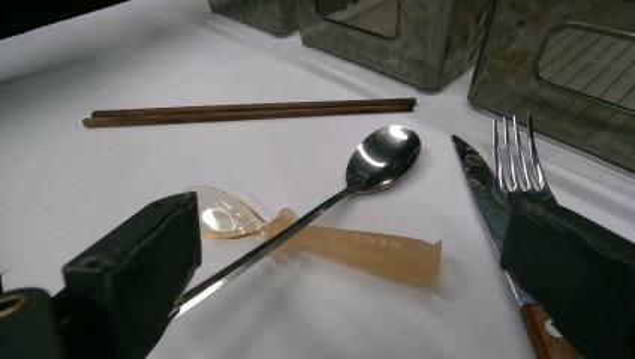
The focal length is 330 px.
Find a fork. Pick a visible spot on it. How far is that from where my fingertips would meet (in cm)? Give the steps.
Where the fingertips would meet: pixel (342, 198), depth ≈ 11.2 cm
Fork: pixel (518, 174), depth ≈ 16.9 cm
Forward = object depth − fingertip depth = 16.9 − 11.2 = 5.7 cm
Right of the fingertips ≈ 9.7 cm
Down from the fingertips ≈ -0.9 cm
Distance = √(forward² + right² + down²) = √(5.7² + 9.7² + (-0.9)²) = 11.3 cm
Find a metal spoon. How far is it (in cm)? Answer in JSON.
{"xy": [387, 153], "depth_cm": 18.3}
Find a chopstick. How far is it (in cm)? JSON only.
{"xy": [252, 111], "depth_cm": 23.6}
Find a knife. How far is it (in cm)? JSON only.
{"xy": [536, 326], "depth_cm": 11.5}
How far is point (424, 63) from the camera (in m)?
0.22
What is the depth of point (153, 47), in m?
0.35
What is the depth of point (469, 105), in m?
0.22
